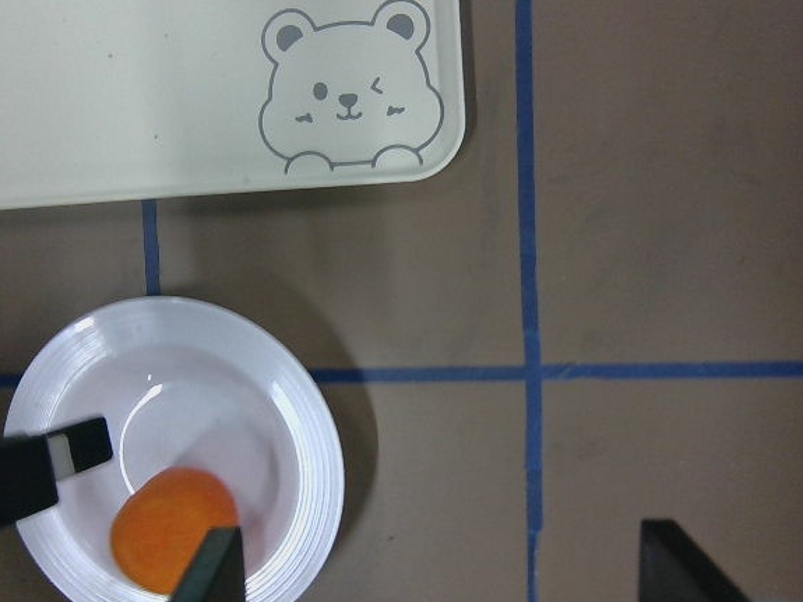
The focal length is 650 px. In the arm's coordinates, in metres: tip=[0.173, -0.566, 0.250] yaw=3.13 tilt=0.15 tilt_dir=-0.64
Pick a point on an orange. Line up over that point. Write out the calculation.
Orange: at (158, 531)
Where the gripper would land: (459, 385)
Error right in the image ≈ -0.176 m
Error up in the image ≈ -0.079 m
Image right, in the arm's axes = (cos(yaw), sin(yaw)) = (cos(3.13), sin(3.13)) = (-1.000, 0.012)
Image up, in the arm's axes = (-sin(yaw), cos(yaw)) = (-0.012, -1.000)
Move = error right × image right + error up × image up = -0.176 × (-1.000, 0.012) + (-0.079) × (-0.012, -1.000) = (0.177, 0.077) m
New position = tip + move = (0.173, -0.566) + (0.177, 0.077) = (0.350, -0.489) m
Distance to move = √(0.177² + 0.077²) = 0.193 m
Already lined up (within 0.02 m)? 0.193 ≥ 0.02, so no
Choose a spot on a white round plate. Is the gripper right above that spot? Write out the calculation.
White round plate: at (193, 387)
Where the gripper would land: (459, 385)
Error right in the image ≈ -0.173 m
Error up in the image ≈ 0.000 m
Image right, in the arm's axes = (cos(yaw), sin(yaw)) = (cos(3.13), sin(3.13)) = (-1.000, 0.012)
Image up, in the arm's axes = (-sin(yaw), cos(yaw)) = (-0.012, -1.000)
Move = error right × image right + error up × image up = -0.173 × (-1.000, 0.012) + 0.000 × (-0.012, -1.000) = (0.173, -0.002) m
New position = tip + move = (0.173, -0.566) + (0.173, -0.002) = (0.346, -0.568) m
Distance to move = √(0.173² + (-0.002)²) = 0.173 m
Lined up (within 0.02 m)? 0.173 ≥ 0.02, so no
